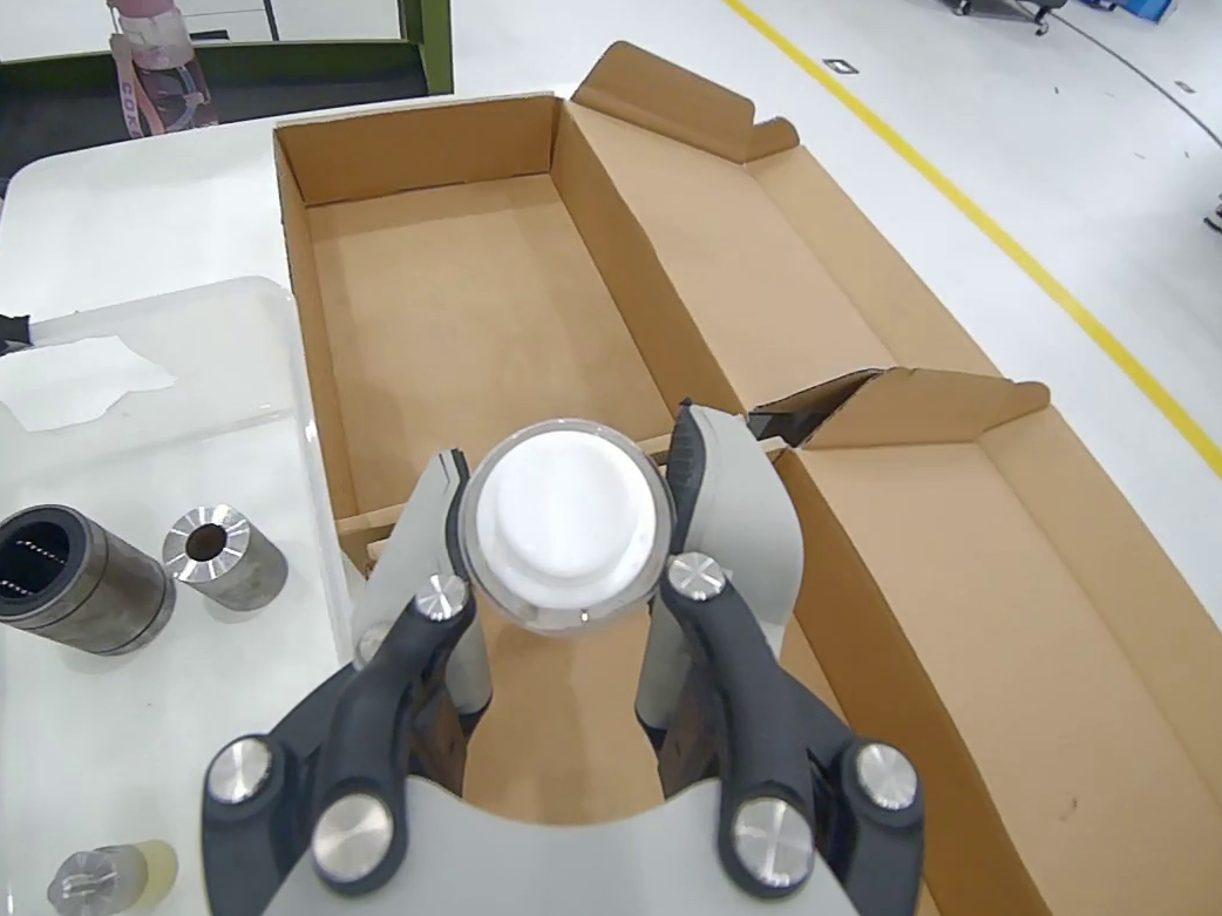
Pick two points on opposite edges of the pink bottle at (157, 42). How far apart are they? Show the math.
True span ~ 9.4 cm
Edges: (113, 52), (188, 36)
Apparent span = sqrt((188 - 113)**2 + (52 - 36)**2) = 77 px
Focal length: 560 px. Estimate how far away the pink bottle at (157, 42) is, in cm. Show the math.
Distance from the camera = focal length * true span / apparent span = 560 * 9.4 / 77 = 68.4 cm
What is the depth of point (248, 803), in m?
0.064
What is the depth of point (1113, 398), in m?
1.318
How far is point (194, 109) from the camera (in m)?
0.739
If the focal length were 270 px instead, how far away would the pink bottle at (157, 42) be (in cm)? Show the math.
Distance from the camera = focal length * true span / apparent span = 270 * 9.4 / 77 = 33.0 cm
